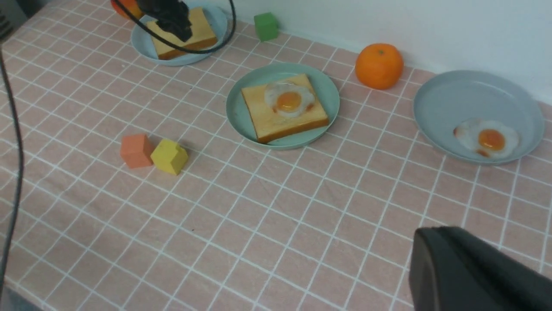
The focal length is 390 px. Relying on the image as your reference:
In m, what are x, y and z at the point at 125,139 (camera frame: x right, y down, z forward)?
(-0.240, -0.034, 0.593)

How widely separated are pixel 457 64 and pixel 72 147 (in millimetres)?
646

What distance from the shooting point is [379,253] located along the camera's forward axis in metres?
0.496

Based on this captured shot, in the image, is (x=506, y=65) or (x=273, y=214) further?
(x=506, y=65)

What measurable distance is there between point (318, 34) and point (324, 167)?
0.299 meters

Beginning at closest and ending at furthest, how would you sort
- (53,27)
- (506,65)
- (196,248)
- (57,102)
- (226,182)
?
(196,248), (226,182), (506,65), (57,102), (53,27)

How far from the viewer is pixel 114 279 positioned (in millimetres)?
503

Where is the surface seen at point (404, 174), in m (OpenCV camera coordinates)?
(0.172, 0.017, 0.560)

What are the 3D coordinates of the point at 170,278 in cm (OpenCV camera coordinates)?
(-14.4, 14.7, 49.8)

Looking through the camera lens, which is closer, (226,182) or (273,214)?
(273,214)

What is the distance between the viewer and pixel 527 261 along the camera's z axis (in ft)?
1.563

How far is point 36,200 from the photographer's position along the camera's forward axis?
0.583m

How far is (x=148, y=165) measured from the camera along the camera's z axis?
0.603m

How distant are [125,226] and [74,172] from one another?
0.462ft

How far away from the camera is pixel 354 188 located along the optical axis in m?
0.554

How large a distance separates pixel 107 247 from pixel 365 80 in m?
0.467

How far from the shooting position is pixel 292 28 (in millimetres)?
764

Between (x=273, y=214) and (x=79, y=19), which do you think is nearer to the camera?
(x=273, y=214)

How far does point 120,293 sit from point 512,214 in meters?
0.512

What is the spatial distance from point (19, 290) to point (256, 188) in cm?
33.1

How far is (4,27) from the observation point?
2.733 feet

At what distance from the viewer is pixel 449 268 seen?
91 millimetres

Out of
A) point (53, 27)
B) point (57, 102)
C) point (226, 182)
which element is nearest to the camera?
point (226, 182)
